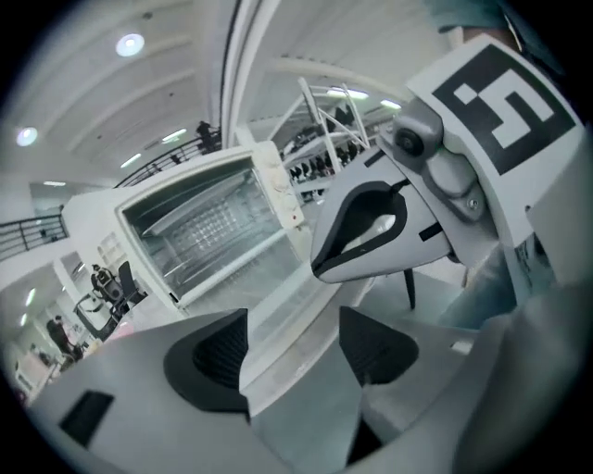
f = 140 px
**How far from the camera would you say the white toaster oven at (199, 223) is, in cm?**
Estimated at 44.6 cm.

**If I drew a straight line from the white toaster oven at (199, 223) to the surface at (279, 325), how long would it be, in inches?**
They're about 18.2 in apart.

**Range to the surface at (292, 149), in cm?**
Roughly 151.9 cm.

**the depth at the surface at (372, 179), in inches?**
4.1 in or so.

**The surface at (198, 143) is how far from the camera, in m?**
Maybe 3.888 m.

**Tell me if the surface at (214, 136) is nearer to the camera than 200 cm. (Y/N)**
N

